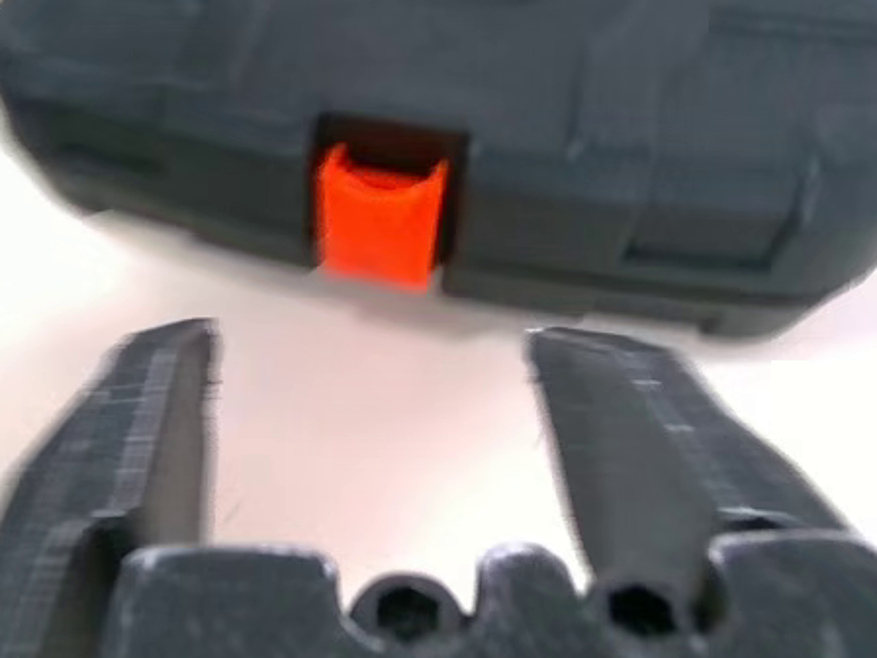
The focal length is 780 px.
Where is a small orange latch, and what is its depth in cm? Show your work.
Position in the image: (378, 216)
Endpoints: (318, 208), (437, 228)
Size in the image = sqrt((437 - 318)^2 + (228 - 208)^2) = 121 px
Actual size: about 2.6 cm
Depth = focal length * actual size / size in the image = 780 * 2.6 / 121 = 16.8 cm
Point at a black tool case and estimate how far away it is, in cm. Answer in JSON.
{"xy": [656, 59], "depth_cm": 16.9}
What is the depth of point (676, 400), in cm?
7.4
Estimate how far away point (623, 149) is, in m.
0.158
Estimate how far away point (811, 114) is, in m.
0.164
